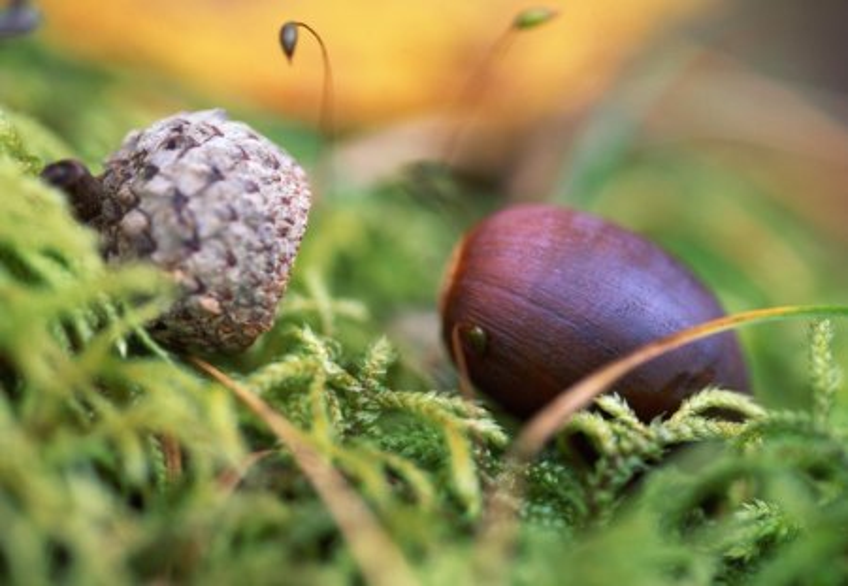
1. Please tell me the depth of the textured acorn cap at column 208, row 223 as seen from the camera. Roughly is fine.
9 cm, roughly.
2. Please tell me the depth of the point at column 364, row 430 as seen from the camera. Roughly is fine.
9 cm, roughly.
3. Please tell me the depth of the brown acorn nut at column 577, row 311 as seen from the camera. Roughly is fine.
10 cm, roughly.
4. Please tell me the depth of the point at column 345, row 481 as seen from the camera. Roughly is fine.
8 cm, roughly.
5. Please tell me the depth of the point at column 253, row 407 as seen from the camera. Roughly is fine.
8 cm, roughly.
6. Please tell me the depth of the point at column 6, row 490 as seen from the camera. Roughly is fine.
7 cm, roughly.
